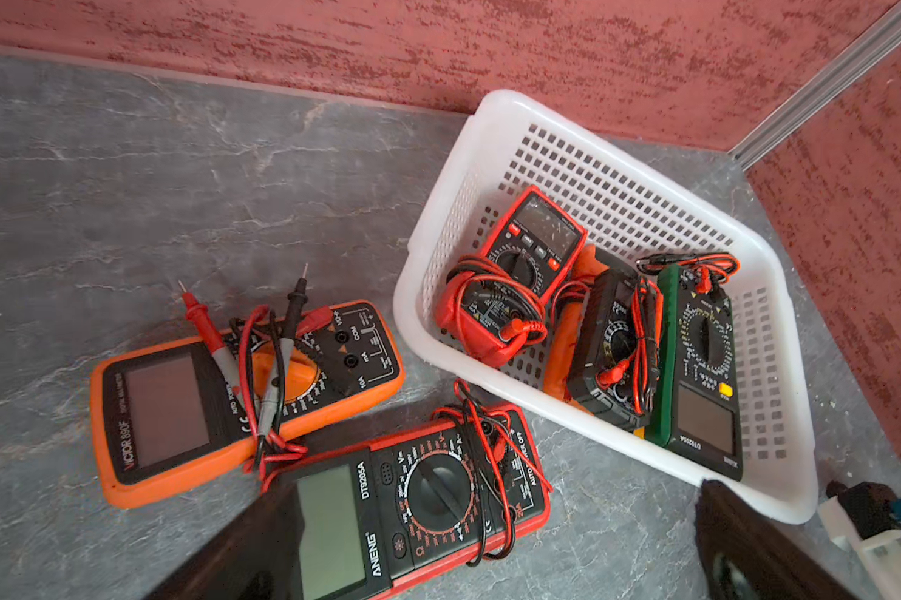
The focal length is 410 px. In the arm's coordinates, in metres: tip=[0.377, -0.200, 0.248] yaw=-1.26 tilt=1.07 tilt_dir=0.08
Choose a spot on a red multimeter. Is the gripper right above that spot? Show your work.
Red multimeter: at (415, 515)
Where the gripper would land: (370, 527)
Gap right in the image ≈ 0.027 m
Gap up in the image ≈ 0.006 m
Image right, in the arm's axes = (cos(yaw), sin(yaw)) = (cos(-1.26), sin(-1.26)) = (0.306, -0.952)
Image up, in the arm's axes = (-sin(yaw), cos(yaw)) = (0.952, 0.306)
Move = gap right × image right + gap up × image up = 0.027 × (0.306, -0.952) + 0.006 × (0.952, 0.306) = (0.014, -0.024) m
Goal = tip + move = (0.377, -0.200) + (0.014, -0.024) = (0.391, -0.224) m
Length of the move = √(0.014² + (-0.024)²) = 0.028 m
Lined up (within 0.02 m)? 0.028 ≥ 0.02, so no
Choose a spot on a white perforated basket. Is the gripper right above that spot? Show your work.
White perforated basket: at (484, 119)
Where the gripper would land: (370, 527)
Gap right in the image ≈ 0.041 m
Gap up in the image ≈ 0.284 m
Image right, in the arm's axes = (cos(yaw), sin(yaw)) = (cos(-1.26), sin(-1.26)) = (0.306, -0.952)
Image up, in the arm's axes = (-sin(yaw), cos(yaw)) = (0.952, 0.306)
Move = gap right × image right + gap up × image up = 0.041 × (0.306, -0.952) + 0.284 × (0.952, 0.306) = (0.283, 0.048) m
Goal = tip + move = (0.377, -0.200) + (0.283, 0.048) = (0.660, -0.152) m
Length of the move = √(0.283² + 0.048²) = 0.287 m
Lined up (within 0.02 m)? 0.287 ≥ 0.02, so no
